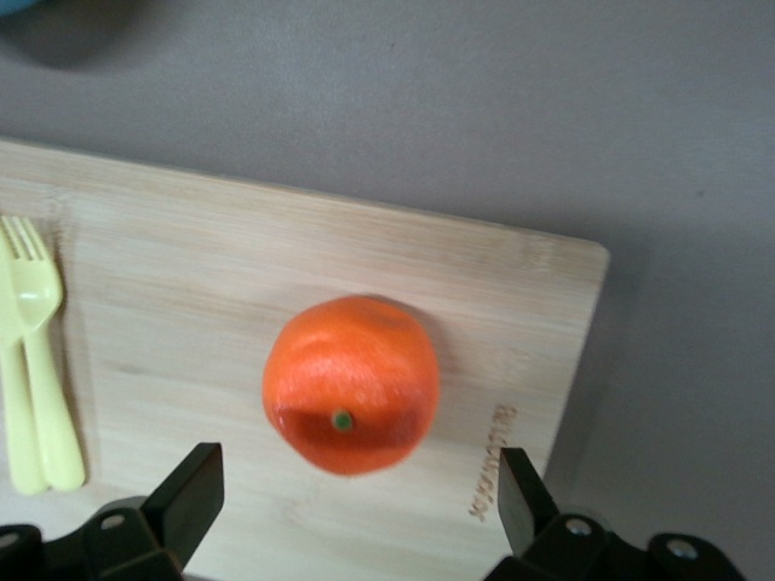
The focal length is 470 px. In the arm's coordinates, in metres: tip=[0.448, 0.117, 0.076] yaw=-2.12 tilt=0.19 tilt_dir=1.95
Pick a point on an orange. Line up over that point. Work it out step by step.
Orange: at (351, 372)
Where the gripper would land: (369, 445)
Gap right in the image ≈ -0.005 m
Gap up in the image ≈ 0.030 m
Image right, in the arm's axes = (cos(yaw), sin(yaw)) = (cos(-2.12), sin(-2.12)) = (-0.522, -0.853)
Image up, in the arm's axes = (-sin(yaw), cos(yaw)) = (0.853, -0.522)
Move = gap right · image right + gap up · image up = -0.005 · (-0.522, -0.853) + 0.030 · (0.853, -0.522) = (0.028, -0.011) m
Target = tip + move = (0.448, 0.117) + (0.028, -0.011) = (0.476, 0.106) m
Distance to move = √(0.028² + (-0.011)²) = 0.030 m
Already lined up (within 0.02 m)? 0.030 ≥ 0.02, so no
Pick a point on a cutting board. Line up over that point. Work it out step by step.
Cutting board: at (187, 266)
Where the gripper would land: (369, 445)
Gap right in the image ≈ -0.096 m
Gap up in the image ≈ 0.061 m
Image right, in the arm's axes = (cos(yaw), sin(yaw)) = (cos(-2.12), sin(-2.12)) = (-0.522, -0.853)
Image up, in the arm's axes = (-sin(yaw), cos(yaw)) = (0.853, -0.522)
Move = gap right · image right + gap up · image up = -0.096 · (-0.522, -0.853) + 0.061 · (0.853, -0.522) = (0.102, 0.050) m
Target = tip + move = (0.448, 0.117) + (0.102, 0.050) = (0.550, 0.167) m
Distance to move = √(0.102² + 0.050²) = 0.114 m
Already lined up (within 0.02 m)? 0.114 ≥ 0.02, so no
